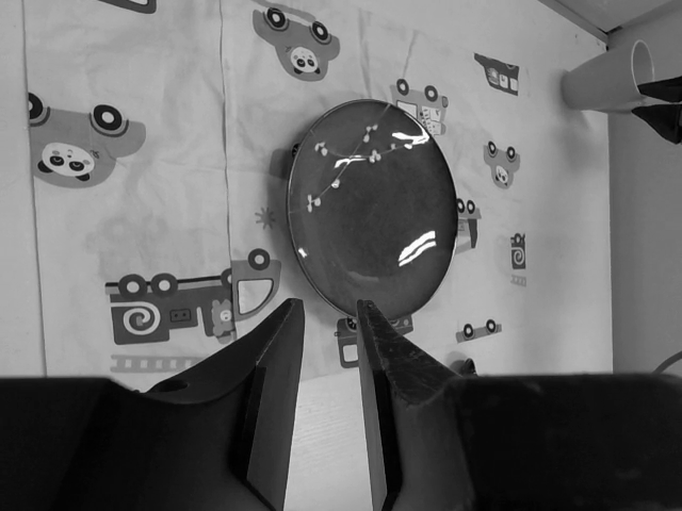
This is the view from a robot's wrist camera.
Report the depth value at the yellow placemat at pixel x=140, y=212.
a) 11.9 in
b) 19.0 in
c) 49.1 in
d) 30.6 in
a
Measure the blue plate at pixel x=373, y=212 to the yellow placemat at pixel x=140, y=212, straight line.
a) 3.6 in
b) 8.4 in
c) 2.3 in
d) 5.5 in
b
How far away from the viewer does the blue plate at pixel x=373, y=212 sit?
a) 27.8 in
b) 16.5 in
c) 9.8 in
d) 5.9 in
b
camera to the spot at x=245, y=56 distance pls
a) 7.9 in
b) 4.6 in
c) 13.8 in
c
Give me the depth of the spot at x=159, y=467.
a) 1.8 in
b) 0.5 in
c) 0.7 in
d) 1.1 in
a
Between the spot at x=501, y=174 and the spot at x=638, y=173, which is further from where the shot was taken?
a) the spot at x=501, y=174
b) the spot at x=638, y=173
b
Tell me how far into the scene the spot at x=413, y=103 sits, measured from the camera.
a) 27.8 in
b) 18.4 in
b
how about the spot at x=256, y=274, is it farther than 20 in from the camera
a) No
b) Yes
a
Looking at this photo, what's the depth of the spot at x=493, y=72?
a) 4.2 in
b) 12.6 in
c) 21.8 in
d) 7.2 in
c
